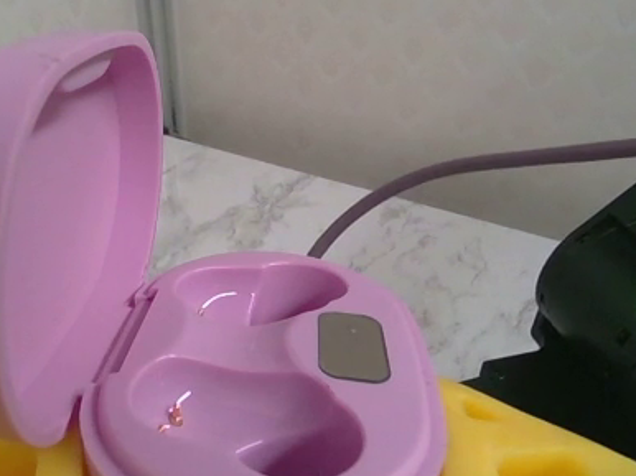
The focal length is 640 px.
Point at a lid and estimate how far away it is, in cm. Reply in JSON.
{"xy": [40, 170], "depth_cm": 8.1}
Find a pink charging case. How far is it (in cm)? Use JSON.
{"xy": [249, 397], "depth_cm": 7.5}
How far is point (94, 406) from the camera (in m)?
0.073
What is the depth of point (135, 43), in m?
0.089
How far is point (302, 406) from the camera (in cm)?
7.3
